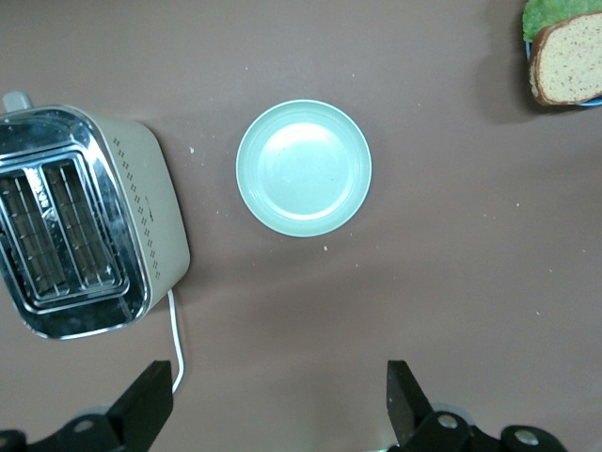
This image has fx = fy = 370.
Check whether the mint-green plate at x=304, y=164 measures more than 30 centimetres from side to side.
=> No
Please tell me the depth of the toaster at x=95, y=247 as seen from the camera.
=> 41.7 centimetres
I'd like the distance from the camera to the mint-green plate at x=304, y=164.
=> 54.9 centimetres
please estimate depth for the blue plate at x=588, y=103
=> 52.6 centimetres
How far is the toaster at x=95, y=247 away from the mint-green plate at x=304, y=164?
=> 29.9 centimetres
